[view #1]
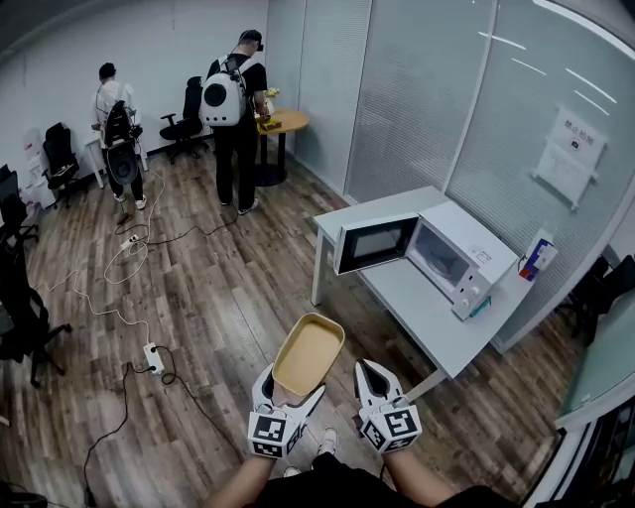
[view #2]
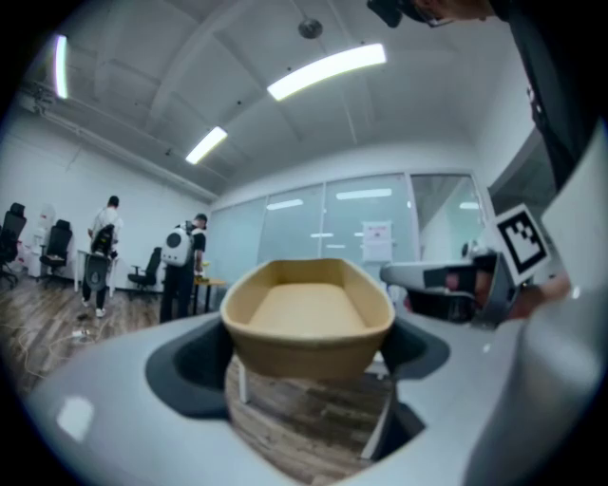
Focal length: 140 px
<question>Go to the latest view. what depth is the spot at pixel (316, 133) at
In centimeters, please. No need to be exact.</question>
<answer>225</answer>
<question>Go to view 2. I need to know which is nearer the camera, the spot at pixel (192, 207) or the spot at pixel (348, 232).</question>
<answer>spot at pixel (348, 232)</answer>
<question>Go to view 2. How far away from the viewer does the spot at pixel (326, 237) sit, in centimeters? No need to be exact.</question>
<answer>172</answer>
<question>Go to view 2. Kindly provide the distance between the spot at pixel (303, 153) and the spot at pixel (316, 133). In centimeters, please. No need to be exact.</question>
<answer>51</answer>
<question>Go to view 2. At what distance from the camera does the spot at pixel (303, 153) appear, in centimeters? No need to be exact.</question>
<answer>226</answer>
